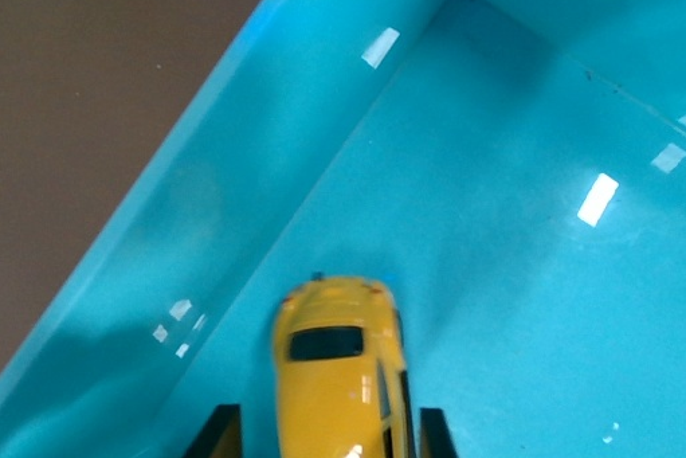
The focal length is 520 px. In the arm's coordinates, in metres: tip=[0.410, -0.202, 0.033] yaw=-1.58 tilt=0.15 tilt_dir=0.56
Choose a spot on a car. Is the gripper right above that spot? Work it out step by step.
Car: pixel (344, 425)
Spot straight below the gripper: (332, 434)
Error right in the picture ~ 0.004 m
Error up in the picture ~ 0.003 m
Picture right, in the arm's axes = (cos(yaw), sin(yaw)) = (cos(-1.58), sin(-1.58)) = (-0.009, -1.000)
Picture up, in the arm's axes = (-sin(yaw), cos(yaw)) = (1.000, -0.009)
Move = error right * picture right + error up * picture up = 0.004 * (-0.009, -1.000) + 0.003 * (1.000, -0.009) = (0.003, -0.004) m
Target = tip + move = (0.410, -0.202) + (0.003, -0.004) = (0.413, -0.206) m
Distance to move = sqrt(0.003**2 + (-0.004)**2) = 0.005 m
Lined up (within 0.02 m)? 0.005 < 0.02, so yes
